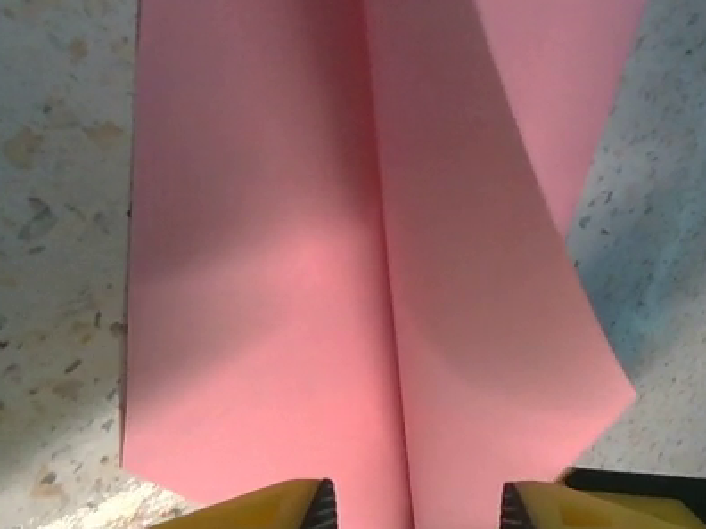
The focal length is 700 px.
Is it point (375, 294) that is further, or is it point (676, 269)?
point (676, 269)

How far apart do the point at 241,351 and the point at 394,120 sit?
4.4cm

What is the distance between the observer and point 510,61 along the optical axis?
123 millimetres

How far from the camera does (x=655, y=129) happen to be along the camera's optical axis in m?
0.17

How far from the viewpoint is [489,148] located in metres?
0.12

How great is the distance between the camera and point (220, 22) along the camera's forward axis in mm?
87

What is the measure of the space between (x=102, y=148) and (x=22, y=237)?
14 mm

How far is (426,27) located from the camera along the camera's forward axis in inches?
4.04

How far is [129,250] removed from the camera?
0.09m

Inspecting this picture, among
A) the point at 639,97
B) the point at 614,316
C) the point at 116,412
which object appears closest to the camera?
the point at 116,412

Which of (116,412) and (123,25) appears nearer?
(123,25)

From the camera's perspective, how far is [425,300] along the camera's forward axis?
124 millimetres

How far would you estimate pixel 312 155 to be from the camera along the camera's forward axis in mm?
104

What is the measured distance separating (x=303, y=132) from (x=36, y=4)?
3.9 cm

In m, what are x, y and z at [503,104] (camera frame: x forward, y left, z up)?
(0.115, -0.025, 0.027)

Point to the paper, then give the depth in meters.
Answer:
[373, 189], 0.114 meters

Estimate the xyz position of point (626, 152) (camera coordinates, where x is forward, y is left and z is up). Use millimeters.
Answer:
(164, -66, 27)

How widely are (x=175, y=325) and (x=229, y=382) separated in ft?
0.05
